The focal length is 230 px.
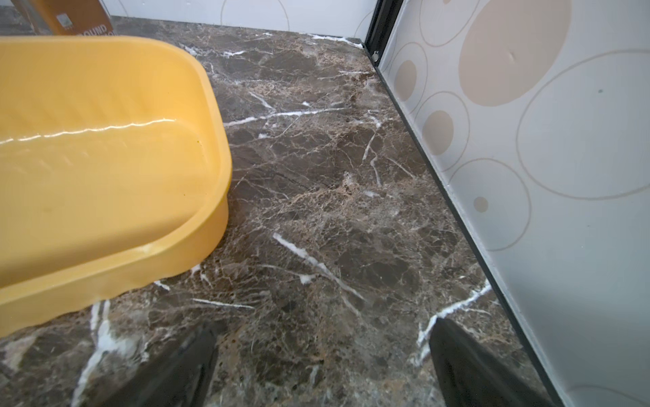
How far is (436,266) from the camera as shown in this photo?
200 mm

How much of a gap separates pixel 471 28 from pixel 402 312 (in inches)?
12.00

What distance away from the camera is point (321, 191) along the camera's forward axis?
0.213m

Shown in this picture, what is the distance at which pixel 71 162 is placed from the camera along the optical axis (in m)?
0.173

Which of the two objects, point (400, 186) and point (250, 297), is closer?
point (250, 297)

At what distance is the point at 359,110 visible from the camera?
0.283 metres

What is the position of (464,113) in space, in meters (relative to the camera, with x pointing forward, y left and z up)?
(0.283, -0.175, 0.103)

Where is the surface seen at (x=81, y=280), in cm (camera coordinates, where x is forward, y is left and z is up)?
(9.2, 9.9, -3.0)

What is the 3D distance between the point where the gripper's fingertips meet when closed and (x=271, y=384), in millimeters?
76

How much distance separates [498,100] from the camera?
0.801 ft

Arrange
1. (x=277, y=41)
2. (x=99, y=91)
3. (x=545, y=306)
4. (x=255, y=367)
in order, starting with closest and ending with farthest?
(x=255, y=367)
(x=99, y=91)
(x=545, y=306)
(x=277, y=41)

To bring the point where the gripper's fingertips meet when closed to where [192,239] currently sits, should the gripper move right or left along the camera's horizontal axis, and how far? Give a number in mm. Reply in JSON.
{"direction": "left", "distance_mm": 70}

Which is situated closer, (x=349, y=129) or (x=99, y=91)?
(x=99, y=91)

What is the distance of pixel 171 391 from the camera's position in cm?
7.2

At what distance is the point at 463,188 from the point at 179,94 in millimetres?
326

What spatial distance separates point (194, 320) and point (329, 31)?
43.4 cm

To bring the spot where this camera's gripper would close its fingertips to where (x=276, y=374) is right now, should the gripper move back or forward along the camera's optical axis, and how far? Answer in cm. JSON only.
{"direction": "forward", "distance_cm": 4.6}

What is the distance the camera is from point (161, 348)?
0.136m

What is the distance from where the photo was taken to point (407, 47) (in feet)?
1.194

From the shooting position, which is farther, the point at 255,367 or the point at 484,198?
the point at 484,198

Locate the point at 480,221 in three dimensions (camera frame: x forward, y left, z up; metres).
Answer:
(0.277, -0.191, -0.023)

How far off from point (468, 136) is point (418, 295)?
0.667ft

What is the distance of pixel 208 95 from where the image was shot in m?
0.151

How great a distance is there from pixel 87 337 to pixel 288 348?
11.7 centimetres

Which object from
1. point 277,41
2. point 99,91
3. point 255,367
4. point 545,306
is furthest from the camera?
point 277,41

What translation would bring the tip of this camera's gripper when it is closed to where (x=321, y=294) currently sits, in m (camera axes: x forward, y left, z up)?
(0.074, 0.002, -0.013)

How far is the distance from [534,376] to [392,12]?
454mm
